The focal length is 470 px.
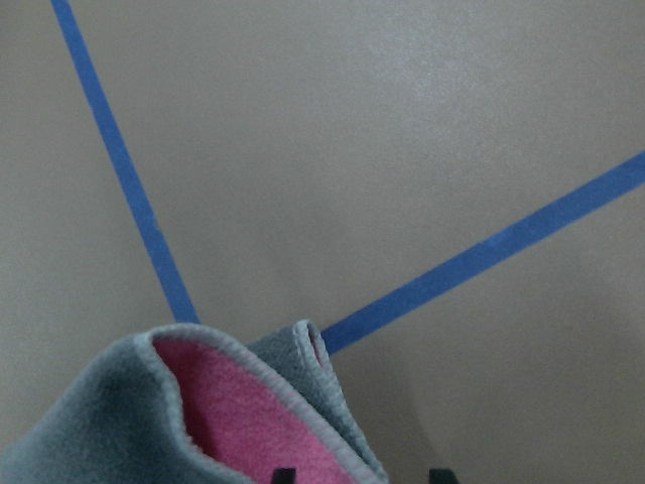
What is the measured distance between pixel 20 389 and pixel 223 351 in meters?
0.123

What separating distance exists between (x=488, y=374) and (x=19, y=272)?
0.730 ft

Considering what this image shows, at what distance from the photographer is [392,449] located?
169mm

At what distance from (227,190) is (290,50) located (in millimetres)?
72

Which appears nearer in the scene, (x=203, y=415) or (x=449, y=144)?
(x=203, y=415)

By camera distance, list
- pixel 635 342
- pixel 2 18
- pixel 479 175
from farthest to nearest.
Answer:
pixel 2 18 > pixel 479 175 > pixel 635 342

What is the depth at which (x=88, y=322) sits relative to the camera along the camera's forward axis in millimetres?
215

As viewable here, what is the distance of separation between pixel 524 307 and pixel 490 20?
12.0 cm

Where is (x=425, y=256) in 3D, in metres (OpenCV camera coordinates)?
(0.040, 0.006, 0.181)

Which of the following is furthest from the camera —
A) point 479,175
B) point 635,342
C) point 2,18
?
point 2,18

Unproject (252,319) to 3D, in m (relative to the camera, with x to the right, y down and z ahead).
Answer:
(-0.029, 0.033, 0.194)

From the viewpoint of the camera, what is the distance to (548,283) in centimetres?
16.8

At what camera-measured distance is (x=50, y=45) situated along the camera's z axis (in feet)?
0.852

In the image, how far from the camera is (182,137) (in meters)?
0.223

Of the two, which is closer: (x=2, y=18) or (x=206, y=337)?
(x=206, y=337)

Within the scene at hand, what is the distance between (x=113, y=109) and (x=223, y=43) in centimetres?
6.6

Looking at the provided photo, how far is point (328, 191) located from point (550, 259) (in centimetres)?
9.0

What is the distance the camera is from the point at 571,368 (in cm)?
16.0

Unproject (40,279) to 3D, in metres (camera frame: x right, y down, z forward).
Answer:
(-0.138, 0.019, 0.227)

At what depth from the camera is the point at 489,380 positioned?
0.544 ft

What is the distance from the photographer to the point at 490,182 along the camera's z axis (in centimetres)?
18.1

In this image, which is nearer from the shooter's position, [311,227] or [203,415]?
[203,415]

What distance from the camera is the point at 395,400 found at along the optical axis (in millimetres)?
173
